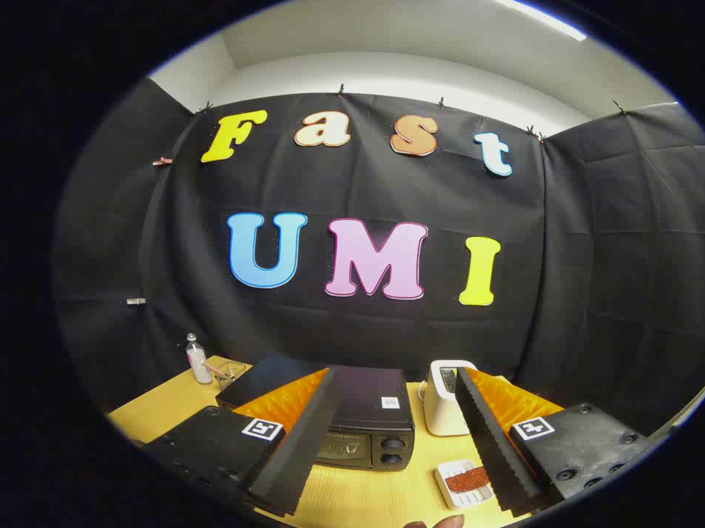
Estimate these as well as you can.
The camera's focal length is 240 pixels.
> Which is nearer to the camera, would you say: point (452, 286) or point (367, 414)?
point (367, 414)
> please estimate depth for point (560, 213)
roughly 812 millimeters
> what's the real distance point (430, 308) to point (234, 129)
roughly 1322 millimeters
> Could you estimate how far point (264, 272) is from the camera?
roughly 870 millimeters
> dist point (541, 188) to point (367, 414)?
roughly 1307 millimeters
> Could you estimate how far point (234, 129) is from the camera?
roughly 906 millimeters
> How far does point (452, 286) sit from point (264, 272)?
roughly 714 millimeters
